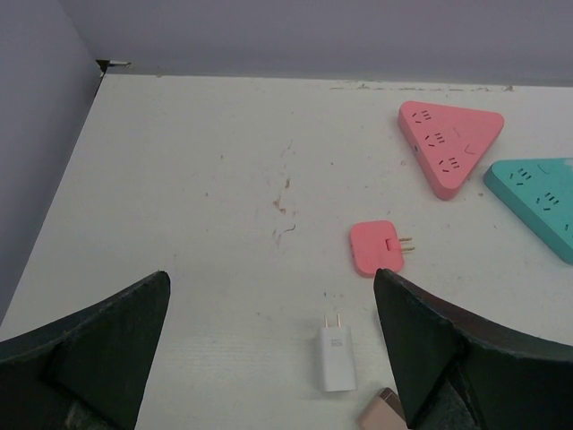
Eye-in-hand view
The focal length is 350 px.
Which border of the image, left or right, is nearer to the pink charger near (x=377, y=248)?
a) left b) right
b
Is the right half of the image free of the pink charger?
a) yes b) no
b
